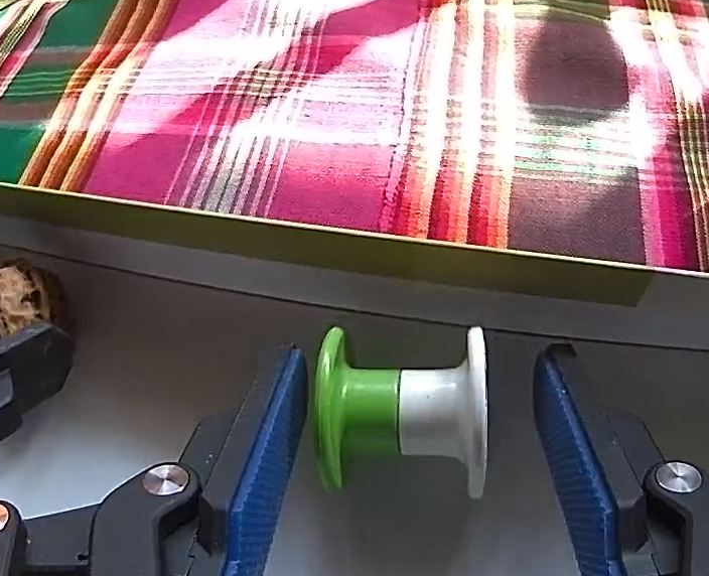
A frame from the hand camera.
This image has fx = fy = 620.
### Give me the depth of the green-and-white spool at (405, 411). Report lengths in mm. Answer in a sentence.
The distance from the camera to the green-and-white spool at (405, 411) is 109 millimetres.

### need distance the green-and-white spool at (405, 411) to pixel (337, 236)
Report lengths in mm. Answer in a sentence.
The 3D distance between the green-and-white spool at (405, 411) and pixel (337, 236) comes to 36 millimetres.

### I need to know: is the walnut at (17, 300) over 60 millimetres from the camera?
Yes

